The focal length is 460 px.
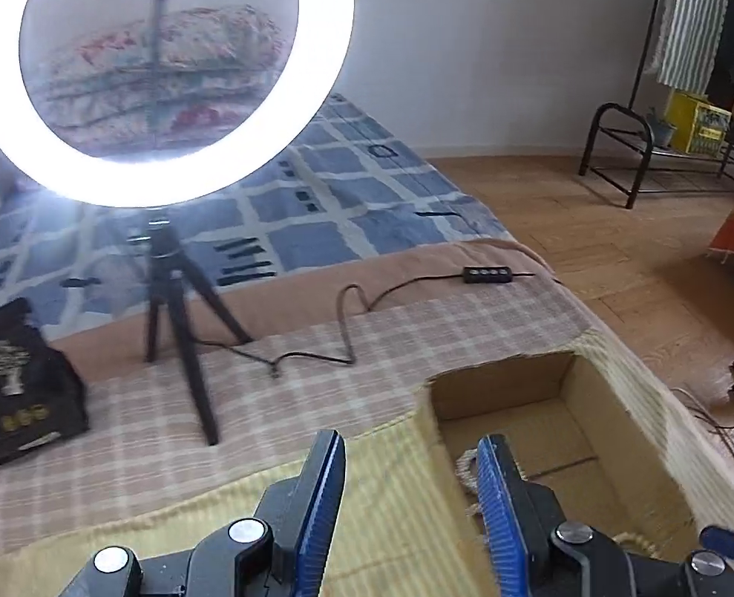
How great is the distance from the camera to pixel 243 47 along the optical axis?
0.840ft

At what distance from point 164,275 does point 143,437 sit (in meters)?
0.16

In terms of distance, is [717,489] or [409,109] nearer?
[717,489]

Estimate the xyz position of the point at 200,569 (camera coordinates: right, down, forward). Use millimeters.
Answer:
(-29, 45, 64)

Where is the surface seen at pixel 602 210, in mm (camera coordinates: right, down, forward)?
(887, -350, 1563)

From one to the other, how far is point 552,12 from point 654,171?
1021 mm

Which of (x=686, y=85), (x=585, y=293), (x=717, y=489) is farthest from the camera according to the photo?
(x=686, y=85)

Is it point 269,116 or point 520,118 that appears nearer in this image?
point 269,116

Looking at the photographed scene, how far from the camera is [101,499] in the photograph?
1.064 ft

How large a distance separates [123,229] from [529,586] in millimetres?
785

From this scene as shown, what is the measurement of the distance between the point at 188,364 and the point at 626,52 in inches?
91.19

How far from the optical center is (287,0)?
0.24 m

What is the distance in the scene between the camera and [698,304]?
1135 millimetres

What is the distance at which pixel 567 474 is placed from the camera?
1.177ft

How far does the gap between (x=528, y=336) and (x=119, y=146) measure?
1.502 feet

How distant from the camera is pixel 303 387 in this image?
0.44m

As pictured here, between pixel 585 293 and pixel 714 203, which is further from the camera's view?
pixel 714 203

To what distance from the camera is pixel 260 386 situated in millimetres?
439

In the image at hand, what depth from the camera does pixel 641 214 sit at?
158.7 centimetres

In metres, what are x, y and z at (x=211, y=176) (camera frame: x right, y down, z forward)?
(-0.113, -0.089, 0.310)

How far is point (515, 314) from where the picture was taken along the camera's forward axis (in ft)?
1.77

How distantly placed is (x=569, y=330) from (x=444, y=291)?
0.539 feet

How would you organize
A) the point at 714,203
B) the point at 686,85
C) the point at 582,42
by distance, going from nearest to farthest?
the point at 686,85 → the point at 582,42 → the point at 714,203
